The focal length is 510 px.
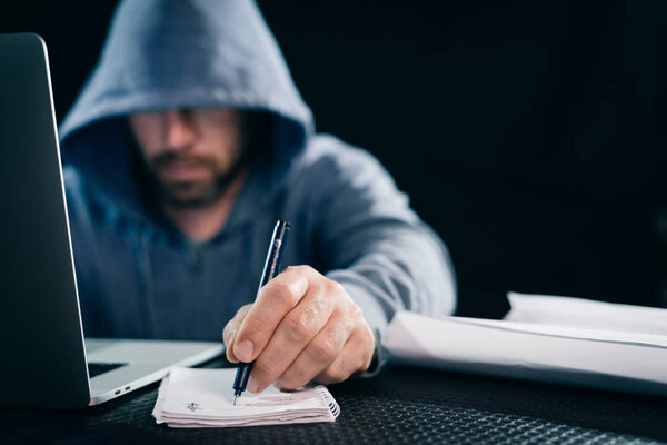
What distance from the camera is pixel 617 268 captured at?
169 centimetres

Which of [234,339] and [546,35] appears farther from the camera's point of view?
[546,35]

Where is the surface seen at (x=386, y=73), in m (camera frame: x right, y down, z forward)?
(0.19, -0.52, 1.81)

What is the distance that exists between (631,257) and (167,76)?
5.00 ft

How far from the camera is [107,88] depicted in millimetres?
1278

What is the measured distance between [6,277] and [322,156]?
47.0 inches

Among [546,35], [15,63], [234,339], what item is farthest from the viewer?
[546,35]

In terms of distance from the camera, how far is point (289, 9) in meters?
1.87

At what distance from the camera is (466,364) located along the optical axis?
578 millimetres

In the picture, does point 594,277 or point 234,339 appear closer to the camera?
point 234,339

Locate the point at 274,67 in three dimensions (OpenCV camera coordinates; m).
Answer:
(-0.16, -0.41, 1.35)

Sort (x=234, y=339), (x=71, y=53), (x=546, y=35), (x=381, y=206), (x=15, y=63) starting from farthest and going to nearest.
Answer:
(x=71, y=53)
(x=546, y=35)
(x=381, y=206)
(x=234, y=339)
(x=15, y=63)

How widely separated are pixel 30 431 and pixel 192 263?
3.27 feet

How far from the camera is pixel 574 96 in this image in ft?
5.49

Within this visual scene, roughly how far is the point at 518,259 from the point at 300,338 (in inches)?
54.6

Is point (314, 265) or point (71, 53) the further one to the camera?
point (71, 53)

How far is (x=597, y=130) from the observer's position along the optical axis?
167 centimetres

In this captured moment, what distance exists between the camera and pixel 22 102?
0.43 m

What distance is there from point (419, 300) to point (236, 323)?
0.48 metres

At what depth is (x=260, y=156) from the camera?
154 centimetres

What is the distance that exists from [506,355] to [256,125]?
1.18 meters

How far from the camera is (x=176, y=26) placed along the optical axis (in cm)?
126

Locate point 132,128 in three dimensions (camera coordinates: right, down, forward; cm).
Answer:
(-57, -27, 146)
